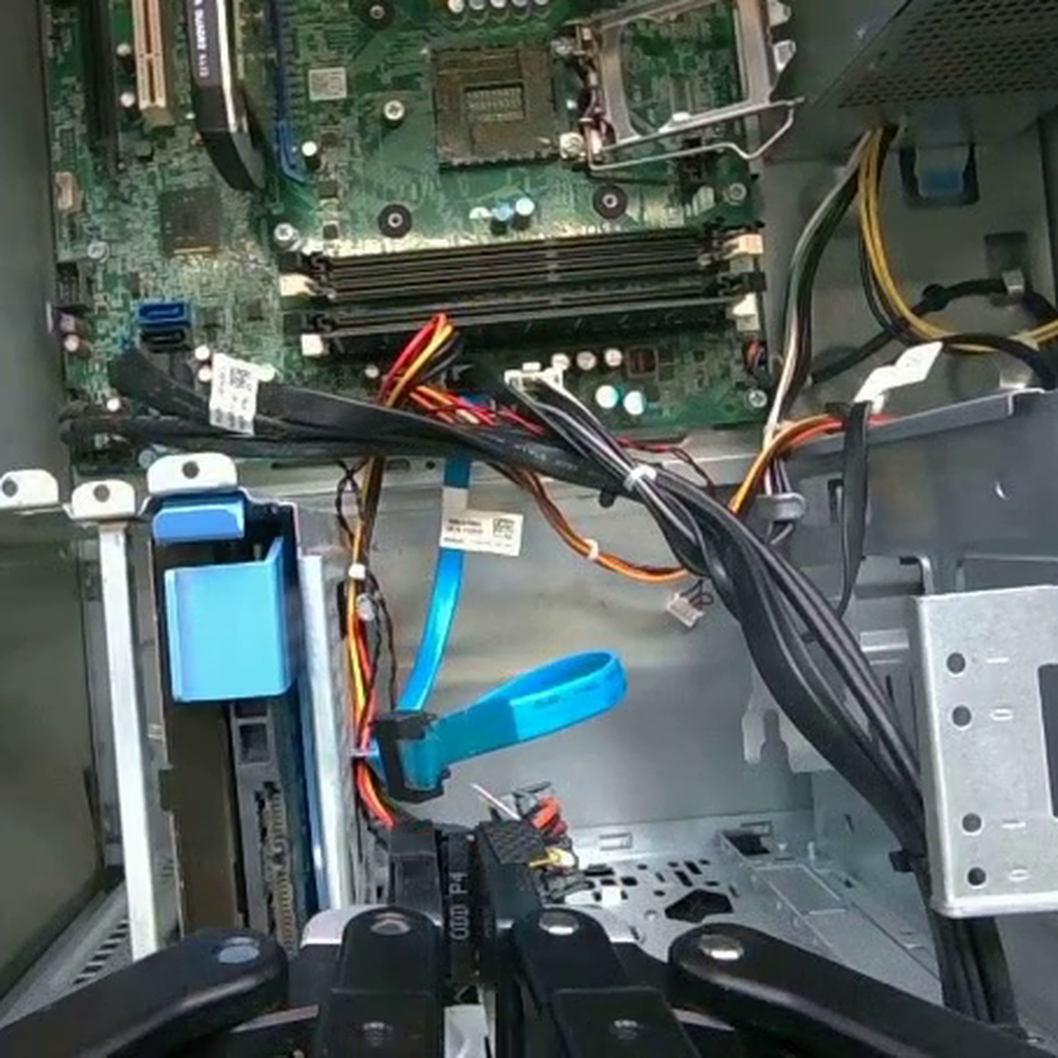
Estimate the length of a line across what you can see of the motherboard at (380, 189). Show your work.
Actual size ~ 24.3 cm
Edge pixels: (54, 189), (754, 189)
Size in pixels = 754 - 54 = 700 px
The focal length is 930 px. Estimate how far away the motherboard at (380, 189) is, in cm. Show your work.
Depth = focal length * actual size / size in pixels = 930 * 24.3 / 700 = 32.3 cm
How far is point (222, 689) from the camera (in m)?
0.179
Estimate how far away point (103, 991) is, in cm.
9.7
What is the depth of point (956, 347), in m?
0.273
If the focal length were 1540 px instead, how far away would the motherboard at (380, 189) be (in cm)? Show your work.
Depth = focal length * actual size / size in pixels = 1540 * 24.3 / 700 = 53.5 cm
